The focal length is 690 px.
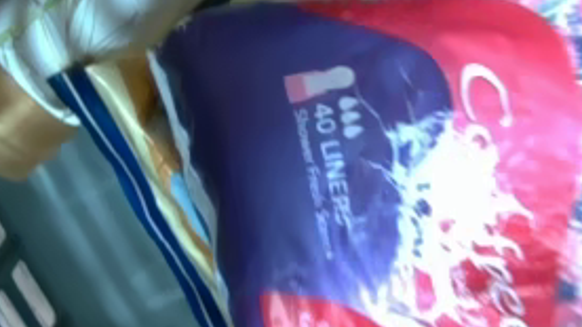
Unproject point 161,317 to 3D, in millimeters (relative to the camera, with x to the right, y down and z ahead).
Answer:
(-52, 62, 279)

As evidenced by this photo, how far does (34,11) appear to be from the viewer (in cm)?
19.8

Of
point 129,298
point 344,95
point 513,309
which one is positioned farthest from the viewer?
point 129,298

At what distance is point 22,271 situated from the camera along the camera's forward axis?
0.240 meters

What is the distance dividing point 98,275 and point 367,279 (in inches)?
5.36

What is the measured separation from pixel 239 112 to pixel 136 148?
6.0cm

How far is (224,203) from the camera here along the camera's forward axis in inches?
6.71

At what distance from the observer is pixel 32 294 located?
0.241m

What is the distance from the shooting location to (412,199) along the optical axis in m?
0.170

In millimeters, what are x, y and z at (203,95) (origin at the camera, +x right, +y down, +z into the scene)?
(-21, -16, 165)

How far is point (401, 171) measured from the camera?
0.552ft

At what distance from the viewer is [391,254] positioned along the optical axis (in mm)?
171

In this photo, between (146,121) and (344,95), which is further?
(146,121)

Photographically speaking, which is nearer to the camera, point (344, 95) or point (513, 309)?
point (344, 95)

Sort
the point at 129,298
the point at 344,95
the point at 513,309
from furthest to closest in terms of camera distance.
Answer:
the point at 129,298 > the point at 513,309 > the point at 344,95

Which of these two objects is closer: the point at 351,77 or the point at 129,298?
the point at 351,77

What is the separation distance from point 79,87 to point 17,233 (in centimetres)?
7.4

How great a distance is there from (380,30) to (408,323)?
7.5cm

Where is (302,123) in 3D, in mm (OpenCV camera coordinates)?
(3, -10, 163)

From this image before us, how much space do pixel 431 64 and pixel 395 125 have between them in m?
0.018

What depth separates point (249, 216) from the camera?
0.167m

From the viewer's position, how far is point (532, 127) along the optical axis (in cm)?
17.8

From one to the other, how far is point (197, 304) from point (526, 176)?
137mm
